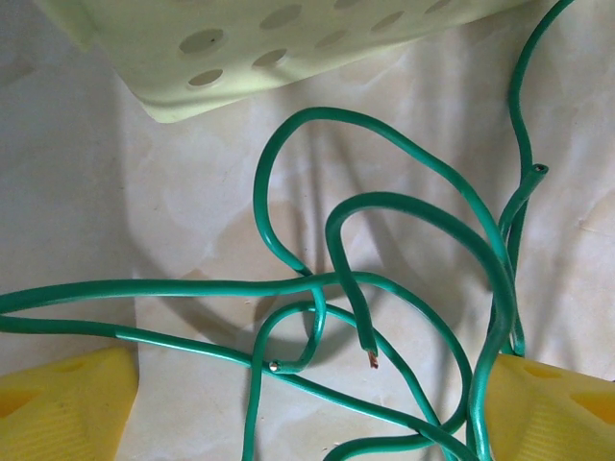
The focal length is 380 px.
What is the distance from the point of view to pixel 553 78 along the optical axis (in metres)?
0.121

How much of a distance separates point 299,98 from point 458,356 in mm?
85

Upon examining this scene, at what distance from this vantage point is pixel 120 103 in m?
0.097

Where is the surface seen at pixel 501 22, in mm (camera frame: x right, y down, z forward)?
(63, -67, 118)

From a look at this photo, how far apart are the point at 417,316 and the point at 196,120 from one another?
8.2cm

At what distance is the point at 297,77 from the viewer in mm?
102

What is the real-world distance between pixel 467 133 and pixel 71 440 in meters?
0.125

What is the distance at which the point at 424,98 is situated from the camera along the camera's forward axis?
11.2 centimetres

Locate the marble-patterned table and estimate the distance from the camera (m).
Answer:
(107,211), 0.095 m

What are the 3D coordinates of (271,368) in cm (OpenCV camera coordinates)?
(-0.8, 3.5, 9.9)

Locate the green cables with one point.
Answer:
(332, 112)

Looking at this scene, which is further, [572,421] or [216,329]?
[216,329]

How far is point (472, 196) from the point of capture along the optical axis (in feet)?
0.357

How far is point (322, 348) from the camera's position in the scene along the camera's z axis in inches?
4.07

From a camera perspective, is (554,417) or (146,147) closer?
(554,417)

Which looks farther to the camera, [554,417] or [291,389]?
[291,389]

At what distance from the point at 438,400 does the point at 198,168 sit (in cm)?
9.4

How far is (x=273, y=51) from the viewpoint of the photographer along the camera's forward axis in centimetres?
7.7

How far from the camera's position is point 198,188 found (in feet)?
0.327
